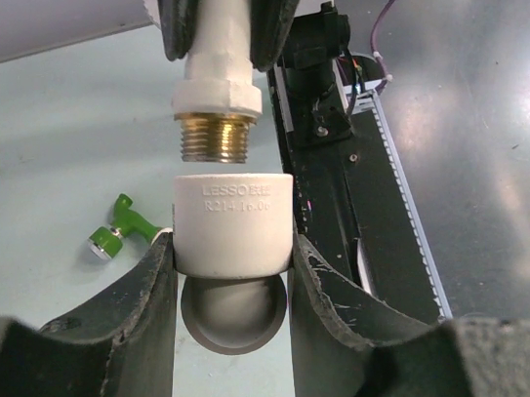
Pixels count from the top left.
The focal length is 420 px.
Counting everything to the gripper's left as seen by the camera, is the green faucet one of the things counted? Yes
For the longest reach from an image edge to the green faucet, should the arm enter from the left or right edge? Right
